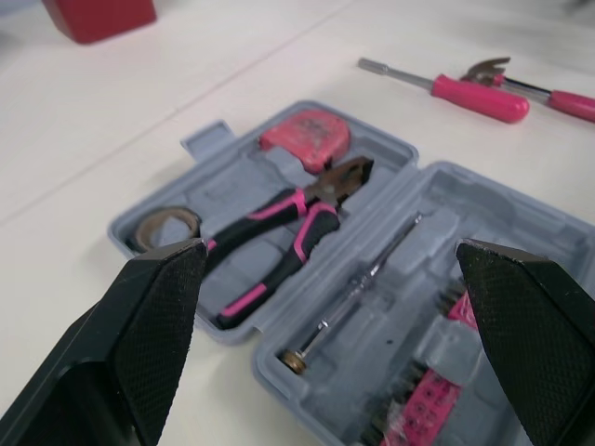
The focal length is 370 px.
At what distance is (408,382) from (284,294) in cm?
7.5

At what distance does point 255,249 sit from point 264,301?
0.126 ft

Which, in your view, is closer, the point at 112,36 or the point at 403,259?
the point at 403,259

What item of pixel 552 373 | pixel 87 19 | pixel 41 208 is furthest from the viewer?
pixel 87 19

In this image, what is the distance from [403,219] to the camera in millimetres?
232

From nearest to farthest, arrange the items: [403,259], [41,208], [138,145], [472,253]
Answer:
[472,253] → [403,259] → [41,208] → [138,145]

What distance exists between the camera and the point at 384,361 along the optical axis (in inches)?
7.18

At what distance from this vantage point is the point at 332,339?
7.43 inches

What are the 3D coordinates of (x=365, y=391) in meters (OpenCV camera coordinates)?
(0.032, 0.081, 0.174)

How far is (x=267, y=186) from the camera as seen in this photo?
10.45 inches

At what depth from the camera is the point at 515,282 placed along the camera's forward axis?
75 millimetres

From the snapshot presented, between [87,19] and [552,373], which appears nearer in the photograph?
[552,373]

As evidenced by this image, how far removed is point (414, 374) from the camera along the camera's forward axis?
0.174m

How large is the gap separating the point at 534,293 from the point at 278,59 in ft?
1.315

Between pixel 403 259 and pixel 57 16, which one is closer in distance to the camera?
pixel 403 259

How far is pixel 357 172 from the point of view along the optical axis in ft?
0.857

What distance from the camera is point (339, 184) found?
0.833 feet

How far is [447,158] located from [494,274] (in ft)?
0.768

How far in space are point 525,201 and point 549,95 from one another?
181 mm

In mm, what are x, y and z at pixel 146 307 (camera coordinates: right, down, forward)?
(-27, 15, 65)

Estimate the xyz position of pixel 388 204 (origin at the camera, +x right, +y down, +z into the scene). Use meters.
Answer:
(0.058, -0.011, 0.238)

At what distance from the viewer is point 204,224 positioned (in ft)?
0.784

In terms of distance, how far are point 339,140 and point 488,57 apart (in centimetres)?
24.8
